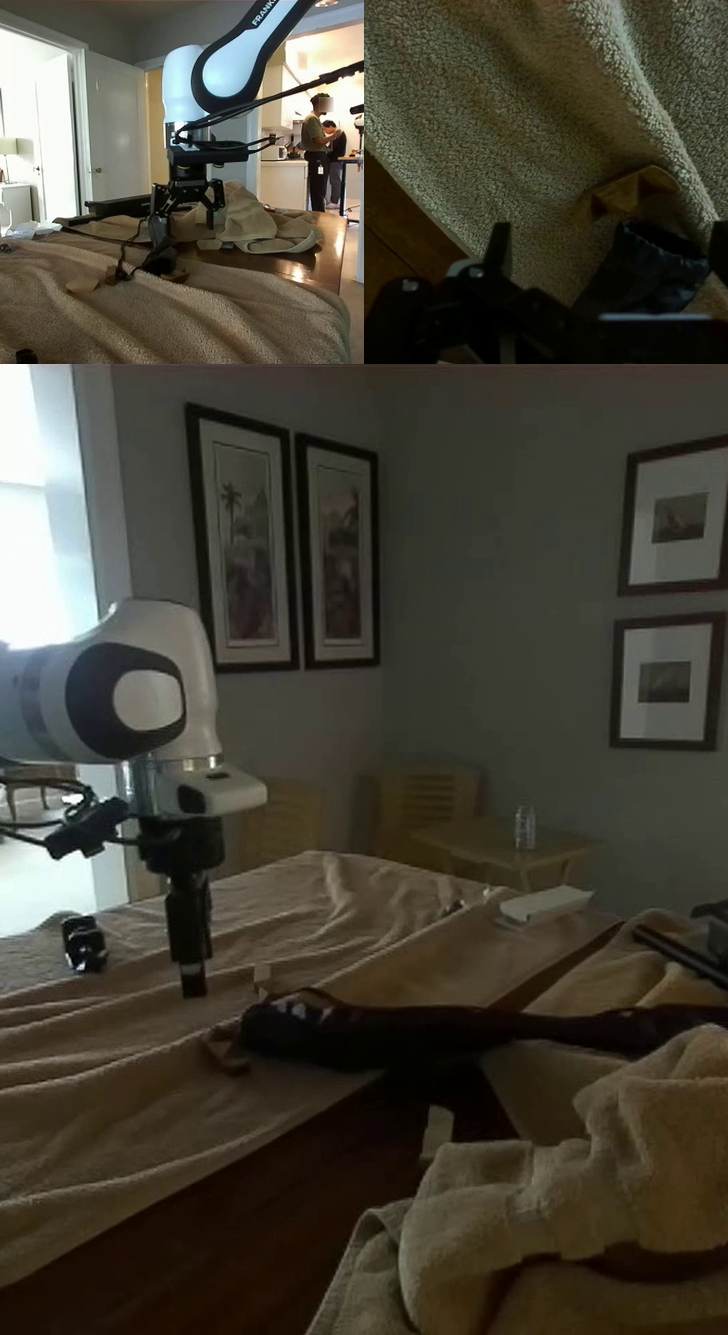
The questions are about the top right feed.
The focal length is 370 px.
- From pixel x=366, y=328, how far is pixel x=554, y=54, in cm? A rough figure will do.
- 19 cm
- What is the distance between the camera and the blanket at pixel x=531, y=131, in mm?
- 256 mm
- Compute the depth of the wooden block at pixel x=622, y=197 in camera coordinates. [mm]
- 253 mm
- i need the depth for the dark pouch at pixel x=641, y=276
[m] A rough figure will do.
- 0.24 m
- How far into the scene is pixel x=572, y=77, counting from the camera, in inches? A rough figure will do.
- 9 in
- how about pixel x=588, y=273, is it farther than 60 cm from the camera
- No
